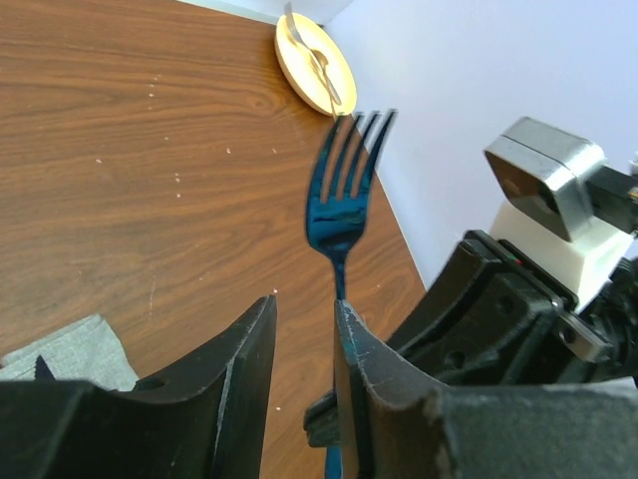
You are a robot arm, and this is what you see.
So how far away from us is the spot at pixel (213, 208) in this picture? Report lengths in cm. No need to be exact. 47 cm
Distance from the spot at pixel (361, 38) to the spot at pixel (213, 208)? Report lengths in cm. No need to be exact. 54 cm
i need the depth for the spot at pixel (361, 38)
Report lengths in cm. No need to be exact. 80 cm
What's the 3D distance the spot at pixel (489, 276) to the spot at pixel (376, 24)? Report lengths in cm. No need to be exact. 75 cm
